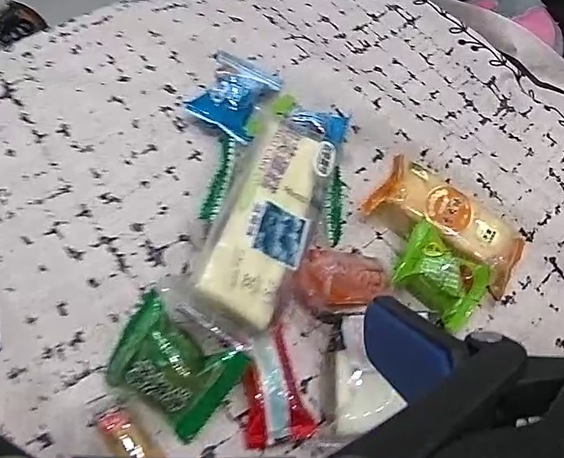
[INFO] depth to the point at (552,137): 40.6 cm
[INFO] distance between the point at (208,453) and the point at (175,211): 14.3 cm
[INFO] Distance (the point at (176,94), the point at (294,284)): 16.5 cm
